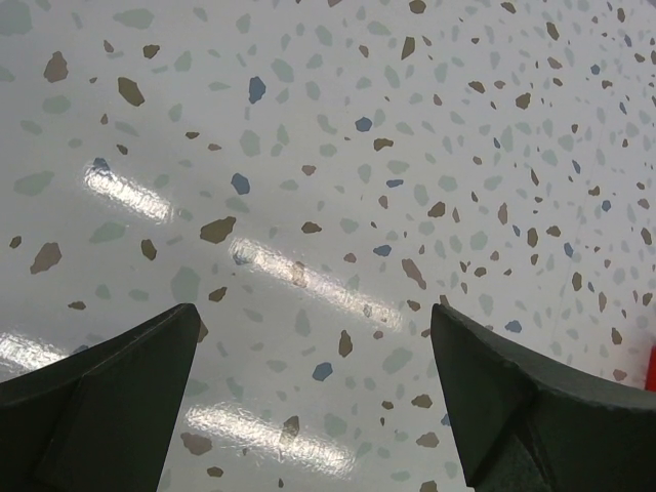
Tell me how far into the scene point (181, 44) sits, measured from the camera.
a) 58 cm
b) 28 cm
b)
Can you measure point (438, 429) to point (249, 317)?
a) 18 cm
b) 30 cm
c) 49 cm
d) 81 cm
a)
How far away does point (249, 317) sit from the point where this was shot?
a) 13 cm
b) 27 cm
b)
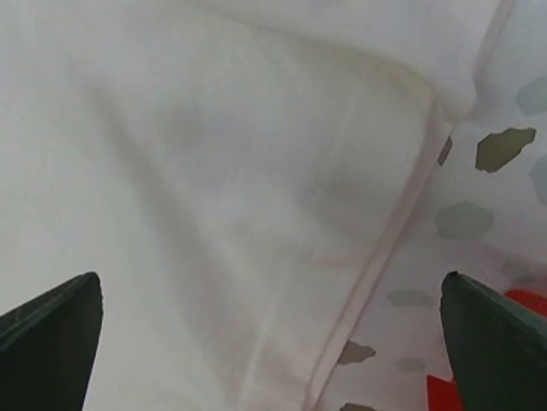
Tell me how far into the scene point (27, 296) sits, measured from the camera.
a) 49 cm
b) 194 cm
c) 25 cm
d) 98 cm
c)
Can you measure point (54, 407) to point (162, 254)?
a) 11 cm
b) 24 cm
a)
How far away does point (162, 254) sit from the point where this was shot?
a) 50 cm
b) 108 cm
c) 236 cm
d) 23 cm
d)
